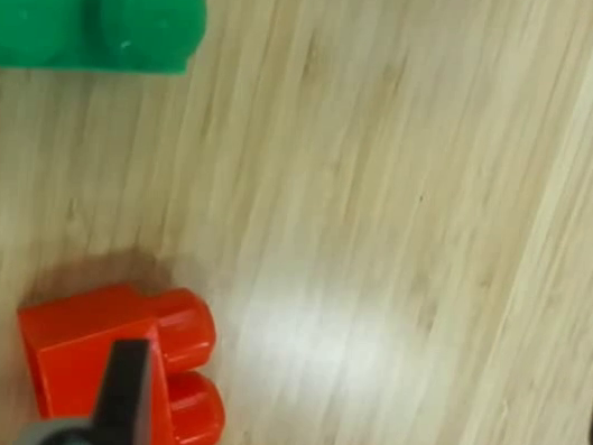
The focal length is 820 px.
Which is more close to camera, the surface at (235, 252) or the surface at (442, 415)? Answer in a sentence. It's the surface at (235, 252).
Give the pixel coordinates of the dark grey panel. I can't find the dark grey panel in this picture.
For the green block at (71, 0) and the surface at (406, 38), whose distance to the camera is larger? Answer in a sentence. The farther one is the surface at (406, 38).
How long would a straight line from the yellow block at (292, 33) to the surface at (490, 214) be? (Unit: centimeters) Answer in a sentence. I can't find the yellow block in this picture.
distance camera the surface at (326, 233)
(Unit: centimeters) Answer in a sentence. That's 29.7 centimetres.
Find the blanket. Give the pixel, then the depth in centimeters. No blanket in view, so I can't say.
